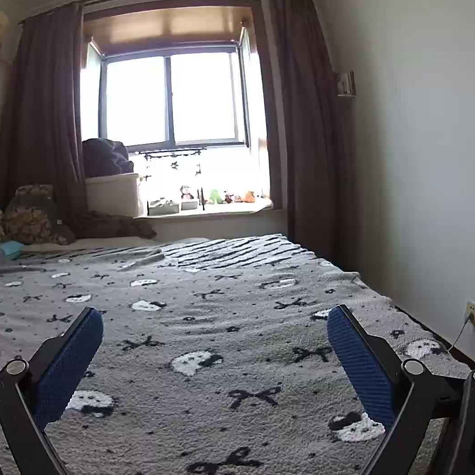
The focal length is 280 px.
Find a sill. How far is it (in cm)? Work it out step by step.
Pixel: (214, 211)
Opposite edges: (147, 219), (272, 204)
Size in pixels = sqrt((272 - 147)**2 + (219 - 204)**2) = 126 px
Physical size ~ 87.0 cm
Distance from the camera = focal length * physical size / size in pixels = 280 * 87.0 / 126 = 193.3 cm
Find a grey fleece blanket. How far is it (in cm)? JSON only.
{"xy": [214, 403], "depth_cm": 37.3}
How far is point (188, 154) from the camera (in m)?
2.09
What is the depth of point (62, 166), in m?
1.67
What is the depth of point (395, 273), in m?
1.40
